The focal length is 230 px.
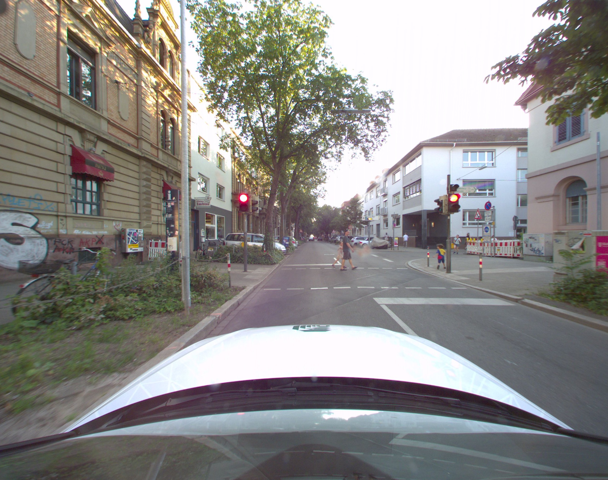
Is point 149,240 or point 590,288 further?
point 149,240

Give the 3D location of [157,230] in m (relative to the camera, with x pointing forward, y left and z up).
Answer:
(12.16, 8.09, 0.42)

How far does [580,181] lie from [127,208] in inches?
804

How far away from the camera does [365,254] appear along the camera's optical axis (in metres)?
17.3

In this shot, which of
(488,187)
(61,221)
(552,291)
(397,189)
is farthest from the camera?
(397,189)

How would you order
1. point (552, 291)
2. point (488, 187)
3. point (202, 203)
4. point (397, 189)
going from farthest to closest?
point (397, 189), point (488, 187), point (202, 203), point (552, 291)

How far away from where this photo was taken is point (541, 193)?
11595 millimetres

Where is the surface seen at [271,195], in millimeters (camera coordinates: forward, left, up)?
(13188, 2145, 2458)

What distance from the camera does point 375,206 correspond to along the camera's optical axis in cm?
4063

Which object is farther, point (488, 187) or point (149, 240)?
point (488, 187)

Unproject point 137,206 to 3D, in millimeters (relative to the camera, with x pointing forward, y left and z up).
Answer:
(10835, 8131, 1525)

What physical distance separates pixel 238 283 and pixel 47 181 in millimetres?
6762

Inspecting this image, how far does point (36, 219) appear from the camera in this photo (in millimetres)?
6845

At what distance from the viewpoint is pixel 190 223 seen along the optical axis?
462 centimetres

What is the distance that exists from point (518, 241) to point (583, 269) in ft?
35.0

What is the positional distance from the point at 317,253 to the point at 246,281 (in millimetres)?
12106

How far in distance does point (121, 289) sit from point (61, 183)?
18.8 ft

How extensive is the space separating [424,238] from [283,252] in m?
15.9

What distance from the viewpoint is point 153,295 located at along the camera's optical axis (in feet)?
15.6

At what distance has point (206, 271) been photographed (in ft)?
20.6

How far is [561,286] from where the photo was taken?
201 inches

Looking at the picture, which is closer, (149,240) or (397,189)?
(149,240)

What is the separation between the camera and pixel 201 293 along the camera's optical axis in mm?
5554
